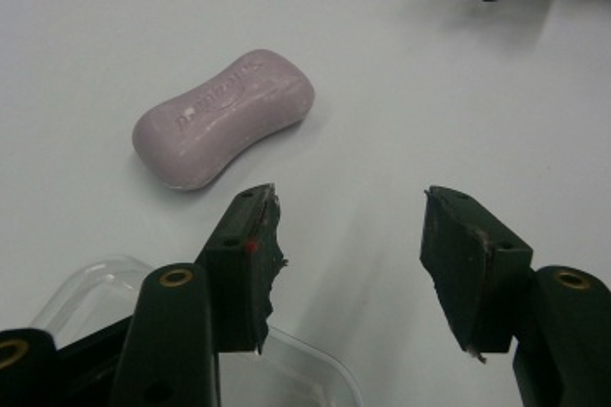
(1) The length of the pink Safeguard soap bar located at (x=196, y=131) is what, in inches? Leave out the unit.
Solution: 3.5
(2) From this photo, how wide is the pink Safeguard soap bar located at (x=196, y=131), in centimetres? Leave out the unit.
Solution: 3.7
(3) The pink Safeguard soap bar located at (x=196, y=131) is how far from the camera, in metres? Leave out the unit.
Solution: 0.170
